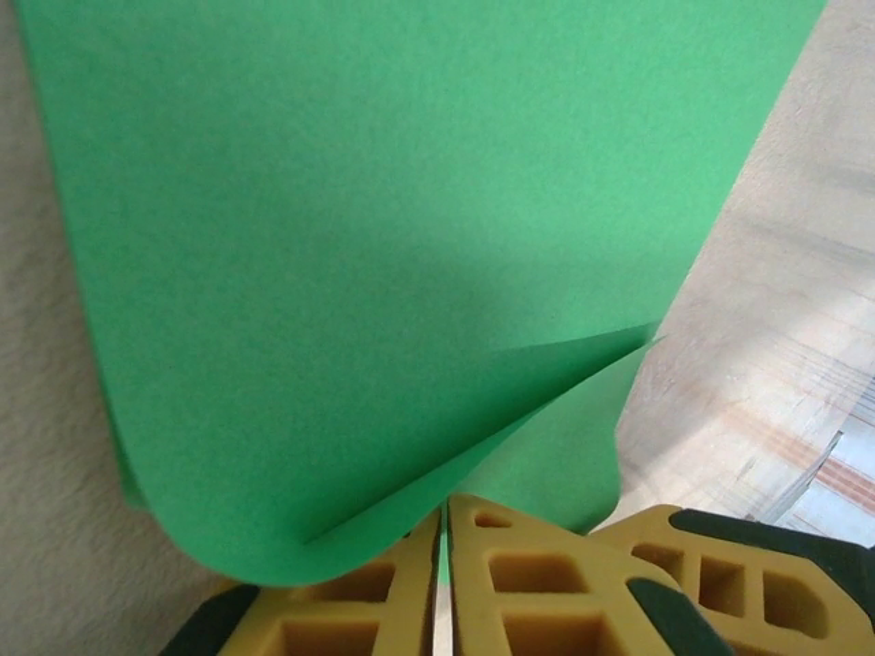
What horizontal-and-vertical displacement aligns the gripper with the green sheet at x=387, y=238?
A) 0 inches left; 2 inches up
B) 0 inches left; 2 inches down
A)
